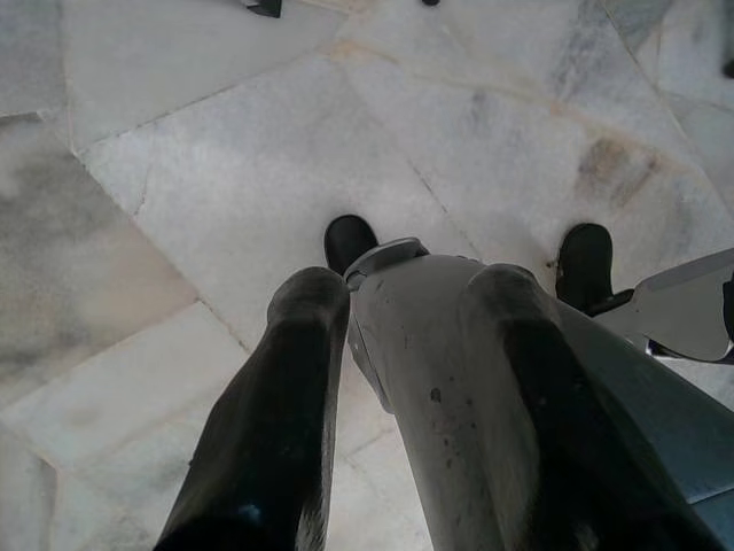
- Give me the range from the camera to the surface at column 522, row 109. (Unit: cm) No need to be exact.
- 59 centimeters.
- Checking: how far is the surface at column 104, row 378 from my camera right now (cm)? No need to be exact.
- 60 centimeters.
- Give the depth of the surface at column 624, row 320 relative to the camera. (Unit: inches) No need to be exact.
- 18 inches.
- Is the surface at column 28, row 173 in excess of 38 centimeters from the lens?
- Yes.
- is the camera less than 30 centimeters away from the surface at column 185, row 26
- No.
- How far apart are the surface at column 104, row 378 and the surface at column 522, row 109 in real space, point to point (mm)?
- 631 millimeters.
